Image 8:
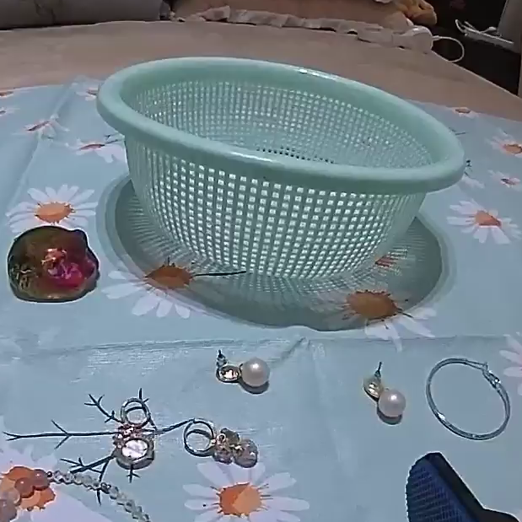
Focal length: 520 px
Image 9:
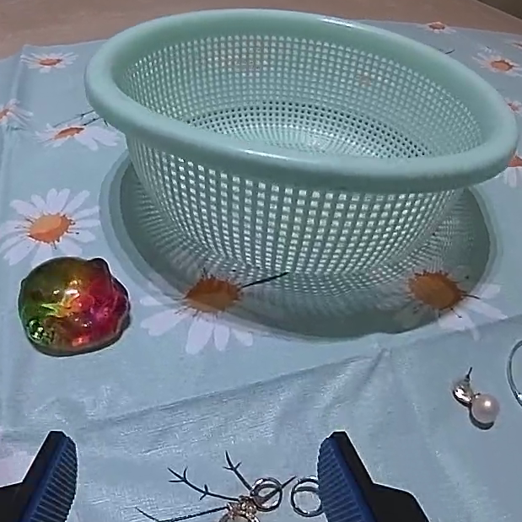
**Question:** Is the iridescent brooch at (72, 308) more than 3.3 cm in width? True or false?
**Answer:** True.

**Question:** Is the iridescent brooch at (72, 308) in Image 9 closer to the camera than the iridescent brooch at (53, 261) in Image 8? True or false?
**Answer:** True.

